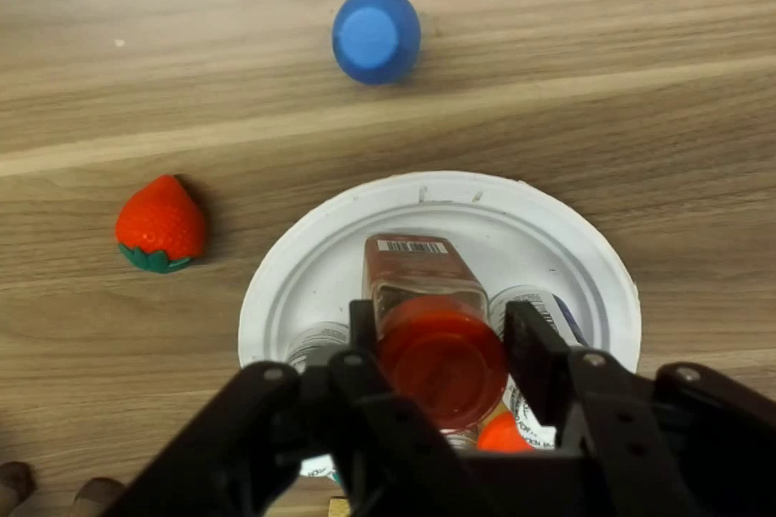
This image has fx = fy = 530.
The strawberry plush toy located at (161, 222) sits 9.9 in from the camera.
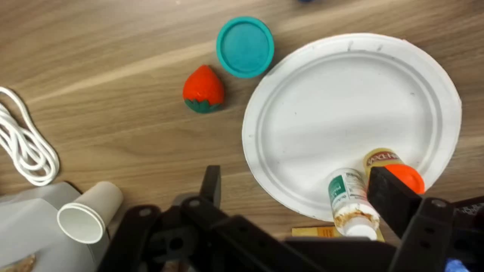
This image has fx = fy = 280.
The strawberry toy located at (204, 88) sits 10.8 in from the camera.
